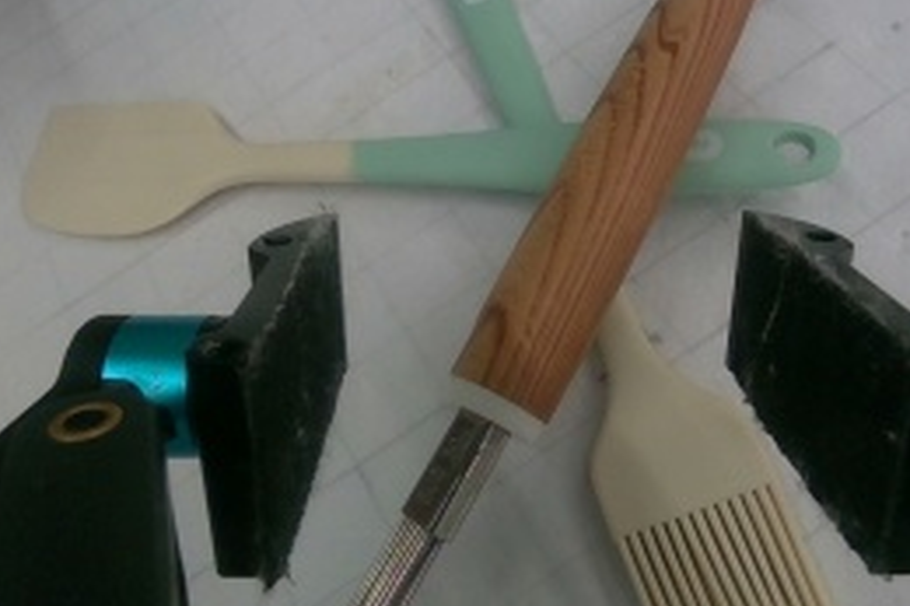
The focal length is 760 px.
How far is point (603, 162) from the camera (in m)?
0.138
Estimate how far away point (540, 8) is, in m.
0.200
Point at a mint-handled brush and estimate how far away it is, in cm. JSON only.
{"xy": [708, 541], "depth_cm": 13.3}
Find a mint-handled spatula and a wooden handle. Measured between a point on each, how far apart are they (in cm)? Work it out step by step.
Mint-handled spatula: pixel (131, 169), depth ~ 20.6 cm
Wooden handle: pixel (610, 152), depth ~ 13.9 cm
Offset across the image ~ 11.7 cm
Depth offset = 20.6 - 13.9 = 6.7 cm
Total distance = sqrt(offset across the image**2 + depth offset**2) = sqrt(11.7**2 + 6.7**2) = 13.5 cm
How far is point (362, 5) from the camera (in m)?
0.215
